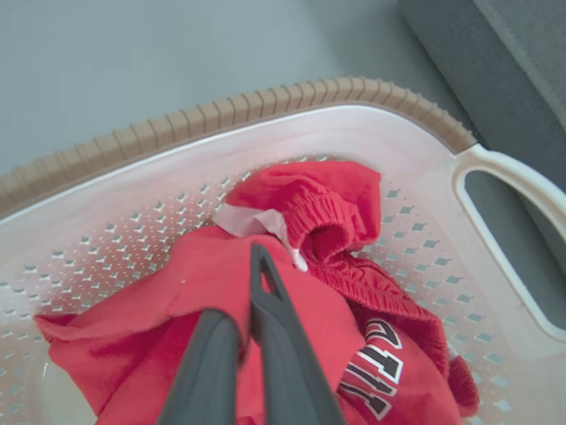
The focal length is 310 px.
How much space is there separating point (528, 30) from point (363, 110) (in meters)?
0.22

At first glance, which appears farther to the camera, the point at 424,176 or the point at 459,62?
the point at 459,62

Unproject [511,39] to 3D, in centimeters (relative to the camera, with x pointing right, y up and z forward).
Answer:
(19.6, 14.9, 28.1)

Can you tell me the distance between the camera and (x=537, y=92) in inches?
10.98

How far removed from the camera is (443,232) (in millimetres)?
180

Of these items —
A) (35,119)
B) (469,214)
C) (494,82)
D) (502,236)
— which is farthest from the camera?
(502,236)

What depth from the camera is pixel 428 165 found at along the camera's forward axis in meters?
0.17

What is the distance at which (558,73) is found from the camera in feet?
0.86

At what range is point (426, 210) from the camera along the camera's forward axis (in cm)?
18.1

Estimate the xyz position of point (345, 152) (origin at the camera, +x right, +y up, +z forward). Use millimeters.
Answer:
(35, 34, 181)

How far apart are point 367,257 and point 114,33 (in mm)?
343

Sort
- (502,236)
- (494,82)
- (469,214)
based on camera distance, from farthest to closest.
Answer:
(502,236) > (494,82) > (469,214)

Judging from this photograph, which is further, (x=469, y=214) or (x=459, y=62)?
(x=459, y=62)

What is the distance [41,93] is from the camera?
0.27 metres

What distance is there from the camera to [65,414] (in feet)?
0.62

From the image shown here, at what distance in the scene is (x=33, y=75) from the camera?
0.27 meters

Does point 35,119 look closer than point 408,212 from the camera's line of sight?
No

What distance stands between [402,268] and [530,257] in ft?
0.78

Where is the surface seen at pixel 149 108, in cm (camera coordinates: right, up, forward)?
(-13.6, 10.6, 30.8)

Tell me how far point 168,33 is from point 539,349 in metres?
0.42

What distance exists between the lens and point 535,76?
276 millimetres

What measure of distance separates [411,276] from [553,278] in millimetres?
236

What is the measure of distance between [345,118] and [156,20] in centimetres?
30.8
